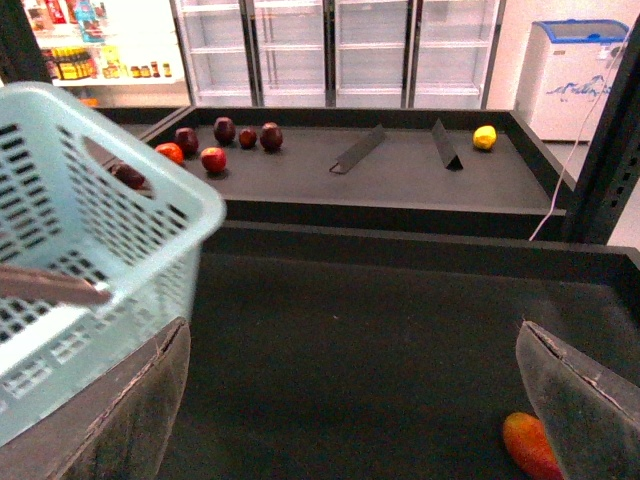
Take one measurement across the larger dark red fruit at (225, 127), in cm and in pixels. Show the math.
Actual size ≈ 9.1 cm
Edge pixels: (225, 117), (225, 144)
Apparent size = 144 − 117 = 27 px
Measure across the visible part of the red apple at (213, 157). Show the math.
Actual size ≈ 7.6 cm
Edge pixels: (213, 147), (213, 172)
Apparent size = 172 − 147 = 25 px
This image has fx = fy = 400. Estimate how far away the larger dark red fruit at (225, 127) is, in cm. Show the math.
Depth = focal length × actual size / apparent size = 400 × 9.1 / 27 = 134.8 cm
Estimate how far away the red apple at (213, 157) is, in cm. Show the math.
Depth = focal length × actual size / apparent size = 400 × 7.6 / 25 = 121.6 cm
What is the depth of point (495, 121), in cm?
137.8
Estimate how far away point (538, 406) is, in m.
0.091
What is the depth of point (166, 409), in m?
0.085
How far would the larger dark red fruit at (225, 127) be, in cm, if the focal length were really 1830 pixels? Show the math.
Depth = focal length × actual size / apparent size = 1830 × 9.1 / 27 = 616.8 cm
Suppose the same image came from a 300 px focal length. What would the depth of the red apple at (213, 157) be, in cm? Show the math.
Depth = focal length × actual size / apparent size = 300 × 7.6 / 25 = 91.2 cm
